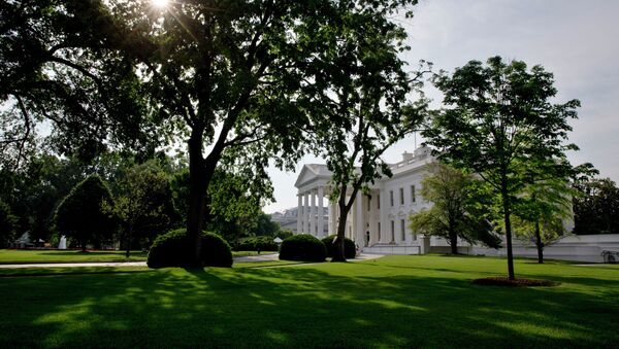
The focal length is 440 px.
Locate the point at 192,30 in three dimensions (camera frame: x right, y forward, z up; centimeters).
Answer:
(-368, 1372, 454)

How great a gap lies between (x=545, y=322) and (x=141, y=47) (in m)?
14.1

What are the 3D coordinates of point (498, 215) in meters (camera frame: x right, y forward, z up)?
(6.04, 13.91, -1.32)

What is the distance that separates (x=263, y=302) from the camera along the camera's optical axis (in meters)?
8.50

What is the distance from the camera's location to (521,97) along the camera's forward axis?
12516 mm

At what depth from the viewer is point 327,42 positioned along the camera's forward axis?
15648mm

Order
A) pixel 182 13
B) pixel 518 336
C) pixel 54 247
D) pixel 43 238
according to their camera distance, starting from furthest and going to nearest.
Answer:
pixel 43 238 > pixel 54 247 > pixel 182 13 > pixel 518 336

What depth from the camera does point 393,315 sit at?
6980 mm

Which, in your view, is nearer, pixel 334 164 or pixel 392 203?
pixel 334 164

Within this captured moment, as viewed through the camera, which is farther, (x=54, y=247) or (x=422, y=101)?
(x=54, y=247)

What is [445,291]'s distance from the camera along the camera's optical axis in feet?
34.4

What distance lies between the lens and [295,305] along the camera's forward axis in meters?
8.09

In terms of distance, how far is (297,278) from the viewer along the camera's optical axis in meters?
14.4

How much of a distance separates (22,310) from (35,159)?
1669 centimetres

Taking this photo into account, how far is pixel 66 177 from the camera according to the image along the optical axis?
70250mm

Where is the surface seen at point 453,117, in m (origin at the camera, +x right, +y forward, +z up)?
(4.23, 12.83, 1.67)

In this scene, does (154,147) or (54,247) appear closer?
(154,147)

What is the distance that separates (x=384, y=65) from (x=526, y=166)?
5641 mm

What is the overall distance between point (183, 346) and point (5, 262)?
22581 mm

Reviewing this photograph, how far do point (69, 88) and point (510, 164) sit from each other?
17.7 meters

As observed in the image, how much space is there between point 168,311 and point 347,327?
307cm

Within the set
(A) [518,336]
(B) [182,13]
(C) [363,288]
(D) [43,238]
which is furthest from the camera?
(D) [43,238]

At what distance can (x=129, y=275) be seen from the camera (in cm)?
1435
